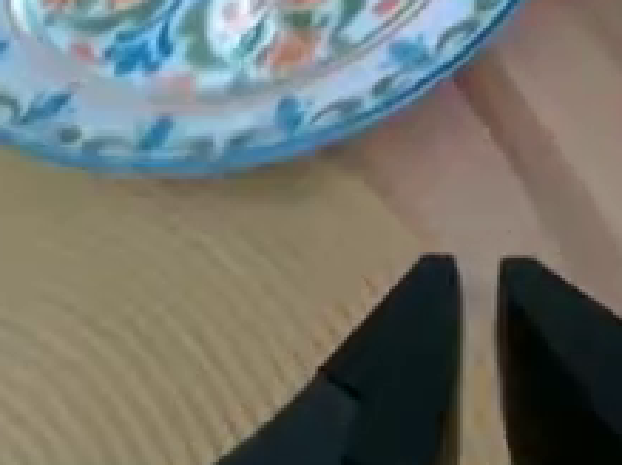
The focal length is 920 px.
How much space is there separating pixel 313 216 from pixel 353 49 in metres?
0.051

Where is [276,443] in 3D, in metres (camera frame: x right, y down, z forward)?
(-0.002, 0.014, 0.066)

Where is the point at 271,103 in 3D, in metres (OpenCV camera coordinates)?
(-0.010, -0.036, 0.253)

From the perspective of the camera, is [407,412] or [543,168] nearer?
[407,412]

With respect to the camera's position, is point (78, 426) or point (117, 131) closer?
point (78, 426)

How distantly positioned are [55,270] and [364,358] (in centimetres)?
18.5

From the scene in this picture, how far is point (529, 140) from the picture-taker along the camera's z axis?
237 mm

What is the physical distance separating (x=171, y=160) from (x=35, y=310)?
5.1cm

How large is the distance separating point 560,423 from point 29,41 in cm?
25.4

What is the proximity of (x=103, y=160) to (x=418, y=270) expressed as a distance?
0.541 feet

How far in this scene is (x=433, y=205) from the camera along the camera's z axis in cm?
23.3

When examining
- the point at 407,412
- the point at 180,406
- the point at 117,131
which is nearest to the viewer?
the point at 407,412

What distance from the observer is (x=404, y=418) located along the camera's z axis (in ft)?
0.223

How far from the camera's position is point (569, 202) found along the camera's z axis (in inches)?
8.87

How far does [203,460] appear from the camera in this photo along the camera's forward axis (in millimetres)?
213

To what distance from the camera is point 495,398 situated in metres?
0.203

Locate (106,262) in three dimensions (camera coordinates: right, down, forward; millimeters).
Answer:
(-52, 7, 248)

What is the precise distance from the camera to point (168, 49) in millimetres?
280

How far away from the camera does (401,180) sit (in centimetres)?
23.9

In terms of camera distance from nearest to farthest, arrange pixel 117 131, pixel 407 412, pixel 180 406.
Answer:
pixel 407 412, pixel 180 406, pixel 117 131

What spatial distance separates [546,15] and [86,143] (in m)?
0.133

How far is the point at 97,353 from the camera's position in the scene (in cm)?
23.4

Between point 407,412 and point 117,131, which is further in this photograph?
point 117,131
